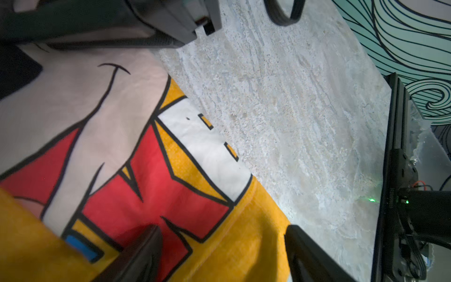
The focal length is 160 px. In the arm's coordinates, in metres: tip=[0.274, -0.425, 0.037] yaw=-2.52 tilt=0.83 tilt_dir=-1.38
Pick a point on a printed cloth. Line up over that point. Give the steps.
Printed cloth: at (170, 171)
Spot straight below the gripper: (218, 227)
Error right in the picture ~ -0.032 m
Error up in the picture ~ 0.033 m
Picture right, in the arm's axes = (cos(yaw), sin(yaw)) = (cos(-2.52), sin(-2.52)) = (-0.813, -0.582)
Picture up, in the arm's axes = (-sin(yaw), cos(yaw)) = (0.582, -0.813)
Move = error right * picture right + error up * picture up = -0.032 * (-0.813, -0.582) + 0.033 * (0.582, -0.813) = (0.045, -0.008) m
New position = tip + move = (0.274, -0.425) + (0.045, -0.008) = (0.319, -0.433) m
Distance to move = sqrt(0.045**2 + (-0.008)**2) = 0.046 m
Lined up before moving (within 0.02 m)? 0.046 >= 0.02, so no
